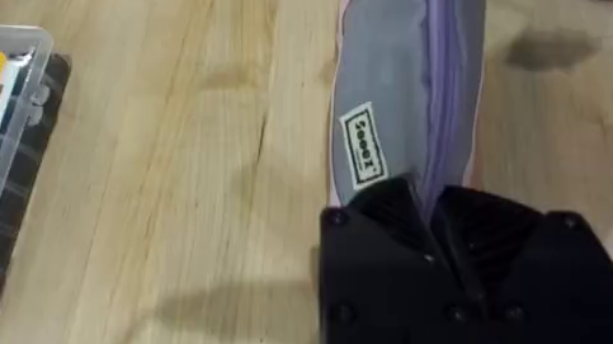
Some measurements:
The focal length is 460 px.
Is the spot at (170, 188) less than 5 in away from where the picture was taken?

no

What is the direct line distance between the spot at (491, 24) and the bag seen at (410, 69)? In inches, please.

6.0 in

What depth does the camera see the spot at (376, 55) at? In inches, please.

8.3 in

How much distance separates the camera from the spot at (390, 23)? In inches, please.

8.2 in

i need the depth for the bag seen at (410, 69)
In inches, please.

7.9 in

